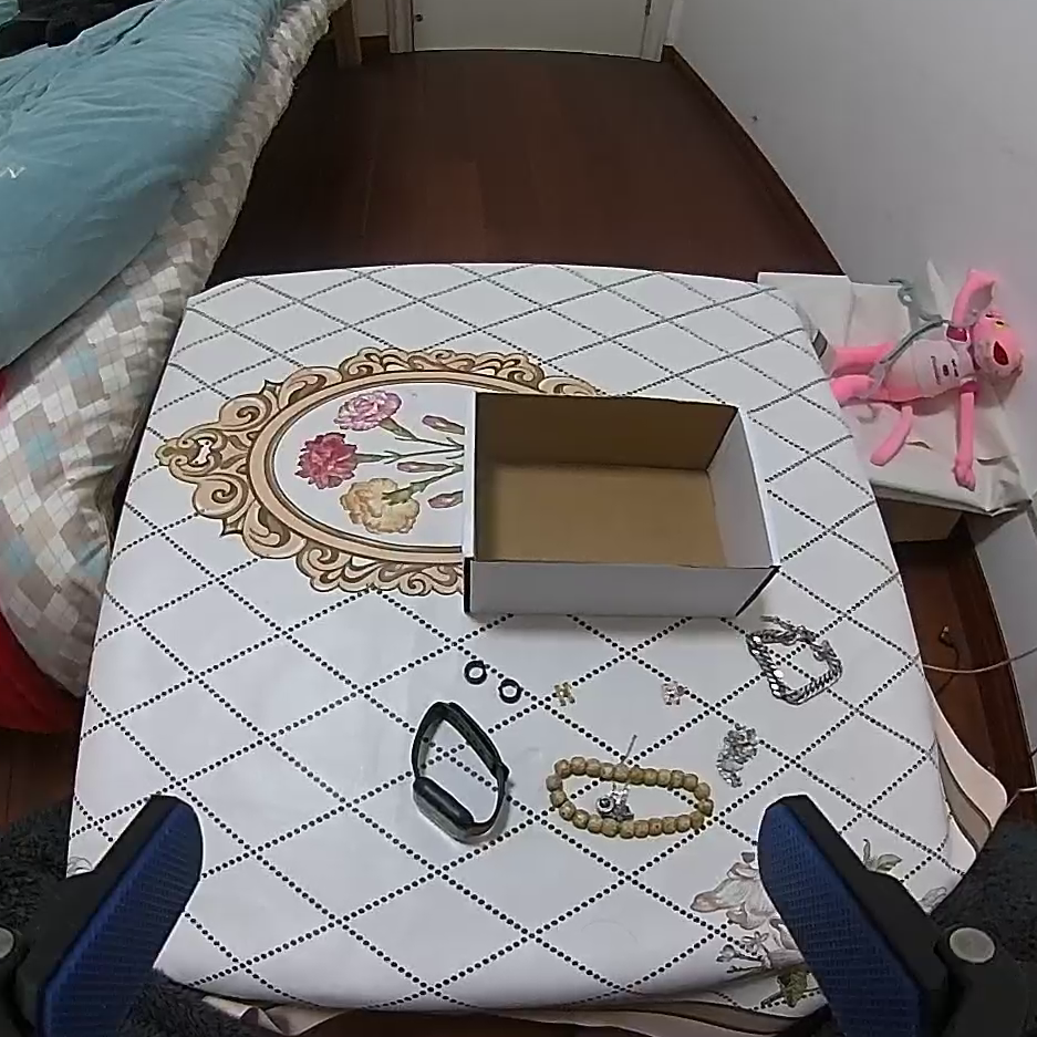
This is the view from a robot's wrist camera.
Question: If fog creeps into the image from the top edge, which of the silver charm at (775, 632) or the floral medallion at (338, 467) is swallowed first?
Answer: the floral medallion

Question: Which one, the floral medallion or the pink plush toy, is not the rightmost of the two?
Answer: the floral medallion

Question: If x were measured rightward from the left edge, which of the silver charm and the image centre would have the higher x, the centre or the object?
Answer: the object

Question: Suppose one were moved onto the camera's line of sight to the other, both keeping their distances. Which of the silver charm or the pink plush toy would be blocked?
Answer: the pink plush toy

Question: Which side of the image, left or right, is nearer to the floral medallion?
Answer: left

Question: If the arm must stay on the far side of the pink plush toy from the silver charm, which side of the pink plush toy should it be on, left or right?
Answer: right

